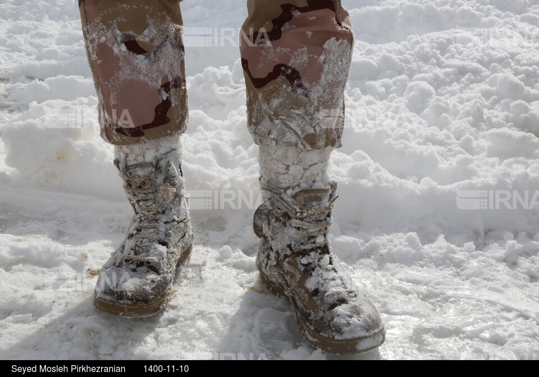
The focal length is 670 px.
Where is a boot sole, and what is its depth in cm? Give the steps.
Location: (324, 340)
Edges: (258, 271), (369, 350)
Span in pixels = sqrt((369 - 258)^2 + (350 - 271)^2) = 136 px
Physical span: about 21.7 cm
Depth = focal length * physical span / span in pixels = 670 * 21.7 / 136 = 106.9 cm
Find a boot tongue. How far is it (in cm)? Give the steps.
Location: (312, 197)
Edges: (292, 198), (329, 195)
Span in pixels = sqrt((329 - 292)^2 + (198 - 195)^2) = 37 px
Physical span: about 6.3 cm
Depth = focal length * physical span / span in pixels = 670 * 6.3 / 37 = 114.1 cm
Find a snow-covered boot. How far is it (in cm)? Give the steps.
Location: (312, 270)
Edges: (265, 184), (354, 351)
Span in pixels = sqrt((354 - 265)^2 + (351 - 184)^2) = 189 px
Physical span: about 32.2 cm
Depth = focal length * physical span / span in pixels = 670 * 32.2 / 189 = 114.1 cm
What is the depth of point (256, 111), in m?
1.10
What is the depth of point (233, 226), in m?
1.47
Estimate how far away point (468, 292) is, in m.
1.23
